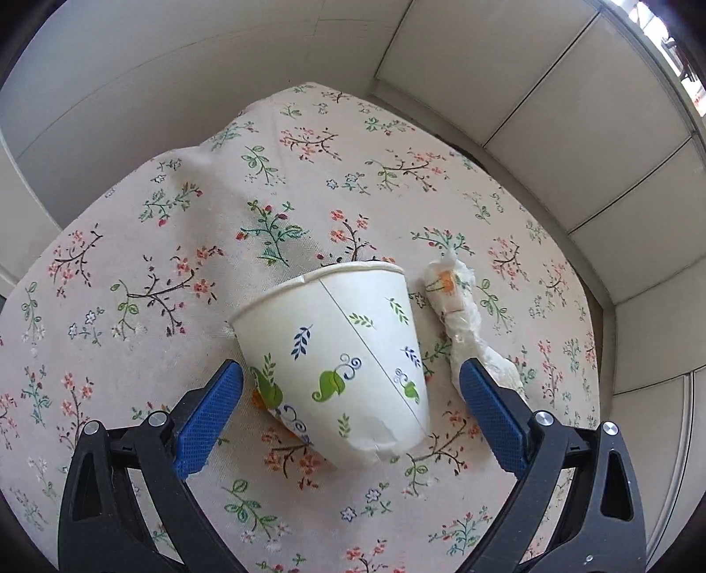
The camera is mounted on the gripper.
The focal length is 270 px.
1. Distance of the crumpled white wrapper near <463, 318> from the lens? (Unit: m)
0.145 meters
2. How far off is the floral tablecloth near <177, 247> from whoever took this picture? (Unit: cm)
14.2 centimeters
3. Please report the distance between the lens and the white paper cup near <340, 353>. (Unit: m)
0.100 meters
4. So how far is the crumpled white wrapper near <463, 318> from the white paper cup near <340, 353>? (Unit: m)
0.081 meters
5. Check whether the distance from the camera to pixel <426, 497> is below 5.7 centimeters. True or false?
False
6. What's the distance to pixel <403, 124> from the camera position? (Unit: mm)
243 millimeters
